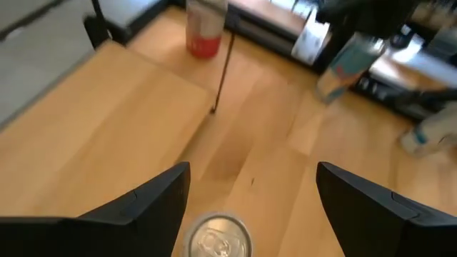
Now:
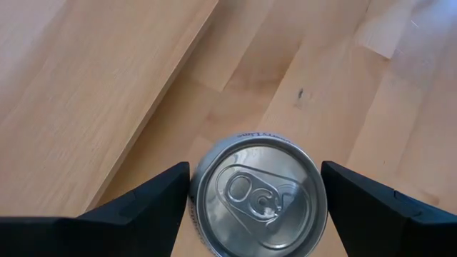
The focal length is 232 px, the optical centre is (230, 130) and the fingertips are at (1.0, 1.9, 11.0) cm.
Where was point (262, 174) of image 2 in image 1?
[221, 233]
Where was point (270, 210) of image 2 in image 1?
[224, 253]
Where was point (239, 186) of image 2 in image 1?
[209, 239]
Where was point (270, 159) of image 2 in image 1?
[226, 226]
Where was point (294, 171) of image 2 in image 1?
[238, 233]
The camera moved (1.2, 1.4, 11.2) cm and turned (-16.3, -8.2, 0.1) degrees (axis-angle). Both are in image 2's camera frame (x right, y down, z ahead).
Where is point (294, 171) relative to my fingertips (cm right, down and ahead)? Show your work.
In image 1: (238, 233)
Lens distortion: small, but the point shifts too little to triangulate reliably
Depth ≈ 9.8 cm
Right of the camera = (x - centre x) · depth / focal length = (294 - 230) · 9.8 / 232 = 2.7 cm
Down from the camera = (y - centre y) · depth / focal length = (171 - 130) · 9.8 / 232 = 1.7 cm
From the fingertips = (right, down, depth) - fingertips = (2.7, 1.7, 9.8) - (1.0, 1.9, 11.0) = (1.7, -0.2, -1.2) cm
Is that point where the fingertips would close? yes
